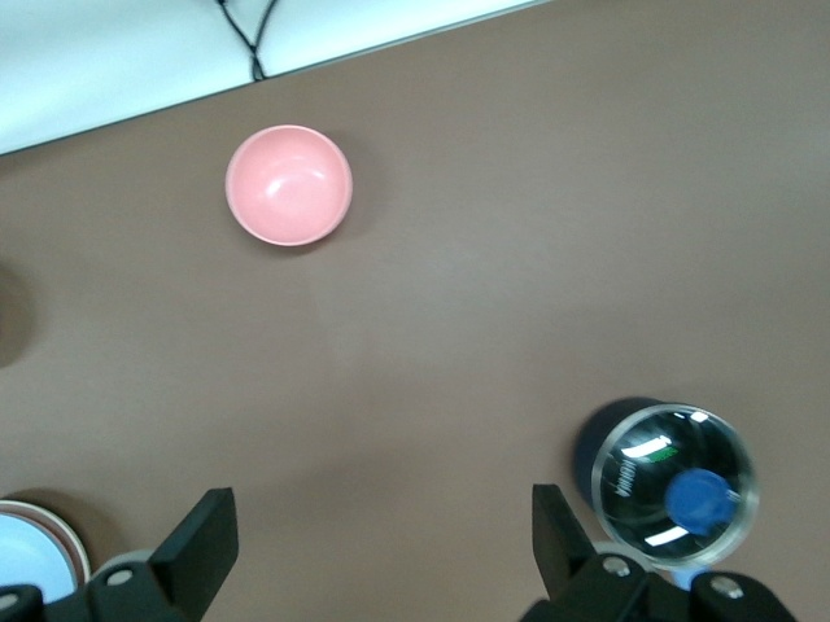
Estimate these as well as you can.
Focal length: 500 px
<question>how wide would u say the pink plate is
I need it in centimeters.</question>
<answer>14.2 cm</answer>
